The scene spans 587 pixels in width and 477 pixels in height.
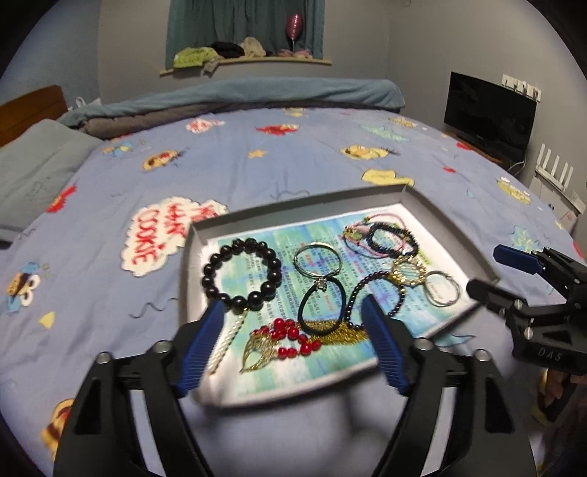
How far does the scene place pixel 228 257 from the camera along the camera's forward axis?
0.768ft

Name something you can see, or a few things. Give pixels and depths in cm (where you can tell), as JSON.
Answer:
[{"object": "red bead strand", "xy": [289, 336]}, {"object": "blue cartoon-print bedspread", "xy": [256, 146], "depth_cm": 49.9}, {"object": "gold leaf pendant", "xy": [260, 354], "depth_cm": 16.1}, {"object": "gold chain", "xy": [341, 330]}, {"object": "shallow grey cardboard tray", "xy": [293, 209], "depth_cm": 26.4}]

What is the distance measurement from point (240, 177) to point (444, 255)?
13.28 inches

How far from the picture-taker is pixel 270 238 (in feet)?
0.844

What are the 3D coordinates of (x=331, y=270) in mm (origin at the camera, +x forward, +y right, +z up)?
(225, 38, -29)

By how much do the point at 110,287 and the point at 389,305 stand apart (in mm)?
299

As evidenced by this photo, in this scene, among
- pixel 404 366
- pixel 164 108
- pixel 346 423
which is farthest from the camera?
pixel 164 108

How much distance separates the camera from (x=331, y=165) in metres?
0.414

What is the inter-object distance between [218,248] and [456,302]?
10.49 inches

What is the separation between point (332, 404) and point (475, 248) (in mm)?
218

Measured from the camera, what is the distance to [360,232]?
0.263 meters

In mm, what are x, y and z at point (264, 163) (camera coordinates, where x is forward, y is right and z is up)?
(419, -56, 153)

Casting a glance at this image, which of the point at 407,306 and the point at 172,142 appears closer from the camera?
the point at 407,306

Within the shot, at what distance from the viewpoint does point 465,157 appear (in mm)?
537

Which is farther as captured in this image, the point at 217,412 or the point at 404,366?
the point at 217,412

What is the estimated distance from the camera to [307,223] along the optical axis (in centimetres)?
27.5

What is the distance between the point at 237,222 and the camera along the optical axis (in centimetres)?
25.2

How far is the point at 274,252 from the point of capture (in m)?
0.230
